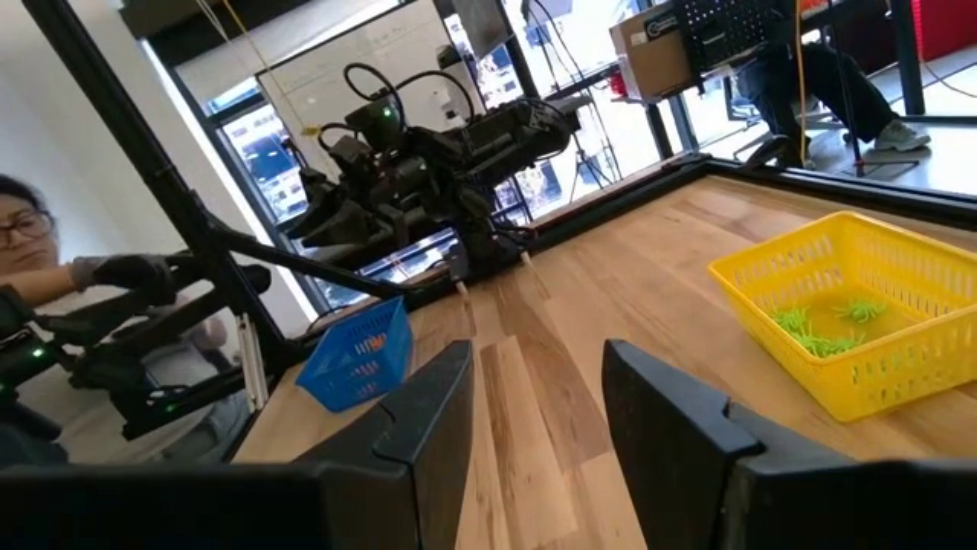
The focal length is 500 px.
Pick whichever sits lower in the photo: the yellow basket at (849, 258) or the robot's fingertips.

In the photo, the robot's fingertips appear lower than the yellow basket at (849, 258).

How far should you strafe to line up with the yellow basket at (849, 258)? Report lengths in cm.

Approximately 25.4 cm to the right.

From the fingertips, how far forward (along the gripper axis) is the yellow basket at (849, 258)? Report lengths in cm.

Something like 25.9 cm.

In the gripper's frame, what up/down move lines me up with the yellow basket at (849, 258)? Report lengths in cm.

Go 6.3 cm down.

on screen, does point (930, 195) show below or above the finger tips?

Point (930, 195) appears above the finger tips in the image.

